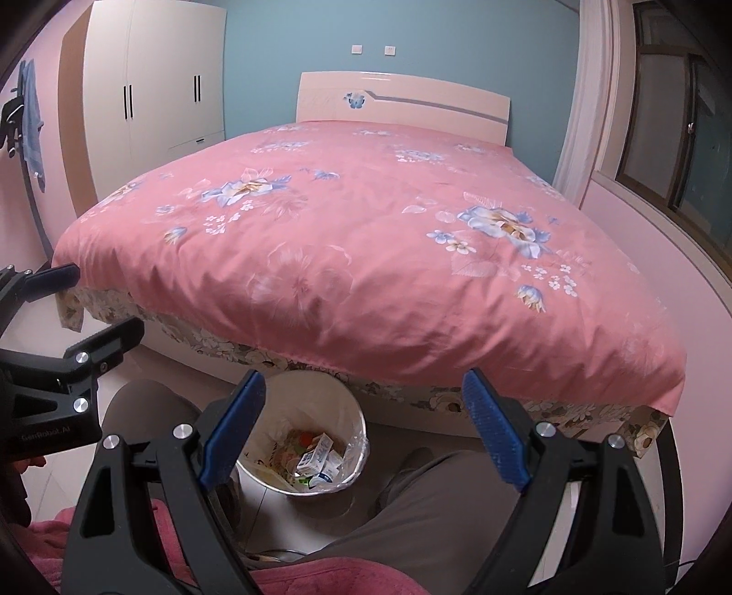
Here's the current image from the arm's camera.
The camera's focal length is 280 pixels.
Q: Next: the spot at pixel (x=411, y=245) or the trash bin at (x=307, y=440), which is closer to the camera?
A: The spot at pixel (x=411, y=245) is closer to the camera.
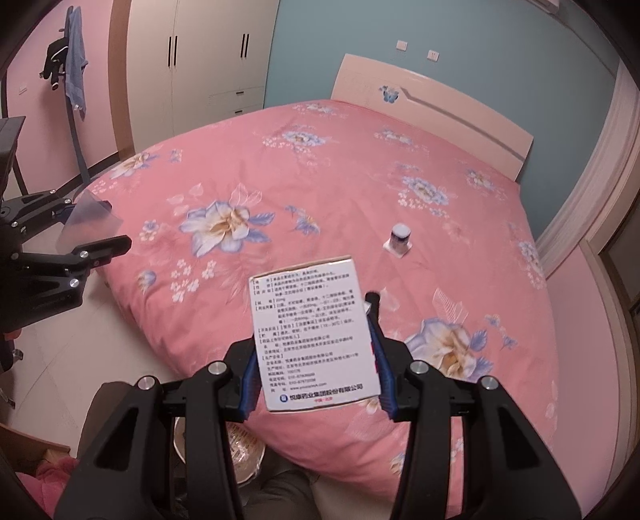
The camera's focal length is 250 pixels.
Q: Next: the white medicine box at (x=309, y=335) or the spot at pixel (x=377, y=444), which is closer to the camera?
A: The white medicine box at (x=309, y=335) is closer to the camera.
